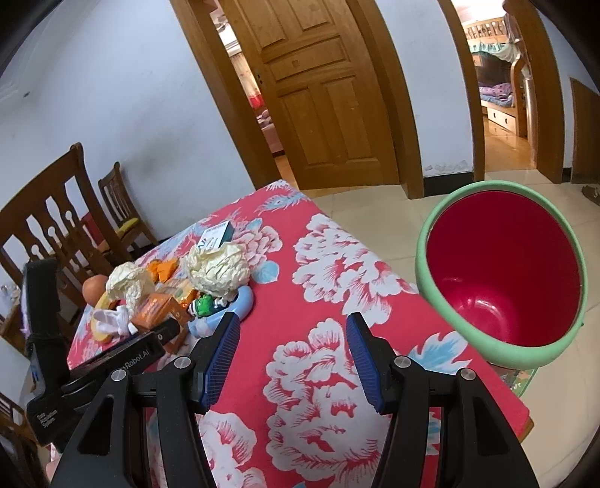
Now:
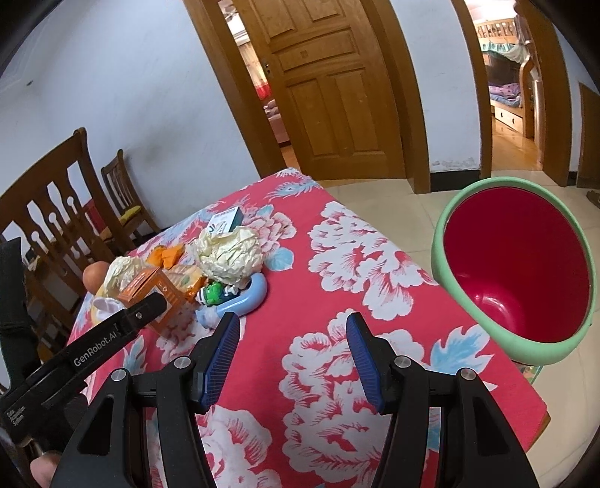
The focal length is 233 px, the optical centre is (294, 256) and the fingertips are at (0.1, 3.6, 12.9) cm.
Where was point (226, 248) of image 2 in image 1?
[215, 263]
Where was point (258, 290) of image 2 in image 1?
[245, 302]
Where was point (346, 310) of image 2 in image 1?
[326, 320]
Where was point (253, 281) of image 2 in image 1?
[240, 294]
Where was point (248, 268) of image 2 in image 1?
[235, 282]
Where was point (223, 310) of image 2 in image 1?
[212, 321]
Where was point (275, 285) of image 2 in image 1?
[261, 297]
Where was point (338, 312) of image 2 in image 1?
[319, 322]
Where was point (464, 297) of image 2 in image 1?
[444, 304]
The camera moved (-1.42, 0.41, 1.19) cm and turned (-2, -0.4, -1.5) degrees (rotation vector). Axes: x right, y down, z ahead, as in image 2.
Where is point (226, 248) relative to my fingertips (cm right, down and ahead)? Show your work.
Match in image 1: (215, 263)
Lens distortion: small
Corrected for the turn = (215, 263) rotated by (2, 0.4, 1.5) degrees = (217, 253)
Shift in x = 217 - 226 = -9 px, too small to triangulate
Depth by eye ≈ 20.6 cm
Right of the camera ≈ -6.2 cm
Down from the camera ≈ -0.7 cm
Offset = (right, down, depth) - fingertips = (-6.2, -0.7, 20.6) - (0.1, 3.6, 12.9) = (-6.3, -4.3, 7.7) cm
Would the fingertips close on that exact spot? no
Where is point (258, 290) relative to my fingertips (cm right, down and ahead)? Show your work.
Match in image 1: (245, 302)
Lens distortion: too large to triangulate
Depth by eye ≈ 20.2 cm
Right of the camera = (x - centre x) · depth / focal length = (258 - 294) · 20.2 / 233 = -3.1 cm
Down from the camera = (y - centre y) · depth / focal length = (290 - 256) · 20.2 / 233 = 2.9 cm
Offset = (right, down, depth) - fingertips = (-3.1, 2.9, 20.2) - (0.1, 3.6, 12.9) = (-3.2, -0.7, 7.3) cm
Would the fingertips close on that exact spot? no
